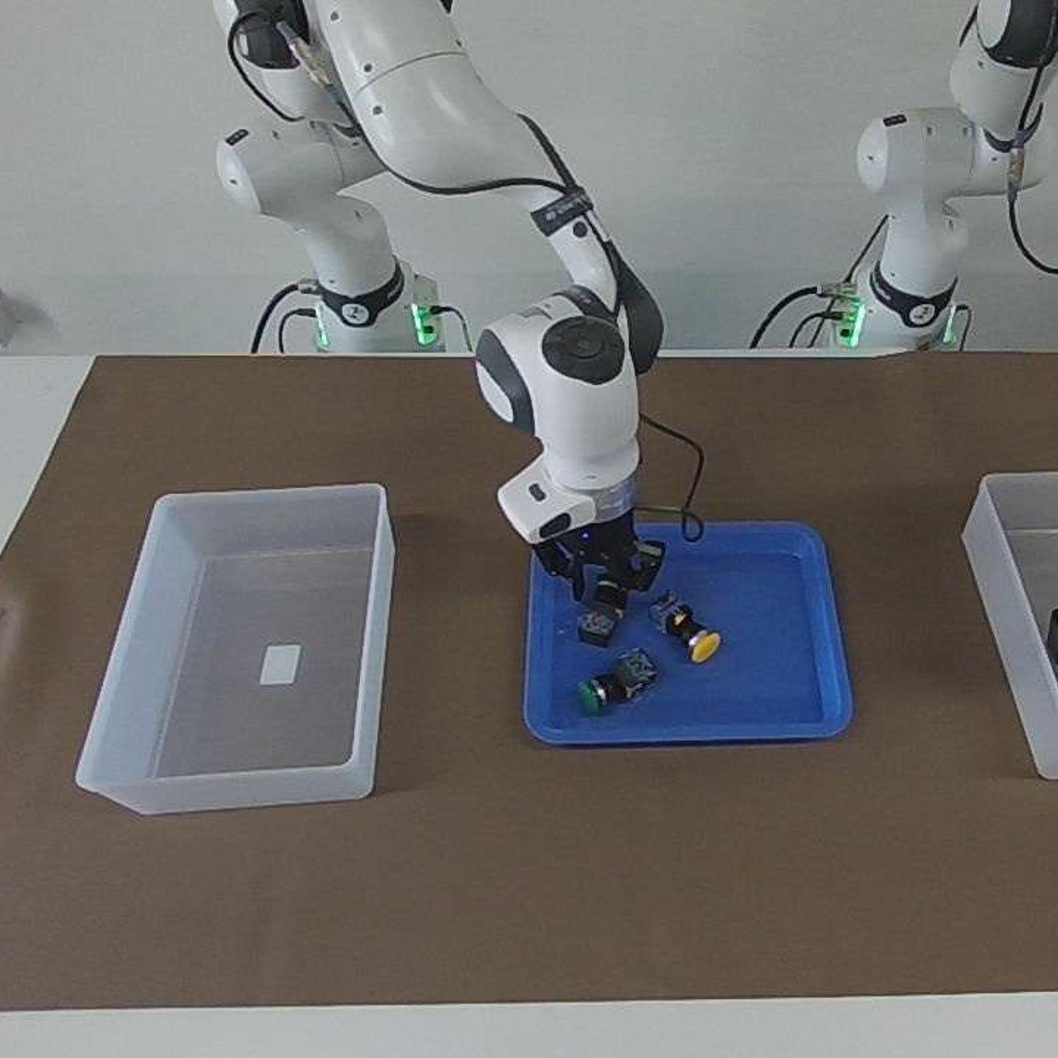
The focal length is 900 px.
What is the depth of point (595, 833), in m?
0.862
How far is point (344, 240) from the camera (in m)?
1.185
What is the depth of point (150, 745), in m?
0.898
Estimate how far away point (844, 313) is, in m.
1.440
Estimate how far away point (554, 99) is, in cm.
159.5
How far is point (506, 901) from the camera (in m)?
0.825
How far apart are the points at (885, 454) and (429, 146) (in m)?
0.667
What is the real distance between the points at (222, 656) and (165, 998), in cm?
33.0
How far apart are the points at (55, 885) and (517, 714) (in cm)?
44.1
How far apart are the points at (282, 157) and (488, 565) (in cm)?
54.2
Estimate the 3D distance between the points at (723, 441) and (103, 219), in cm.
137.7
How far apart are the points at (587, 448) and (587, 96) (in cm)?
108.9
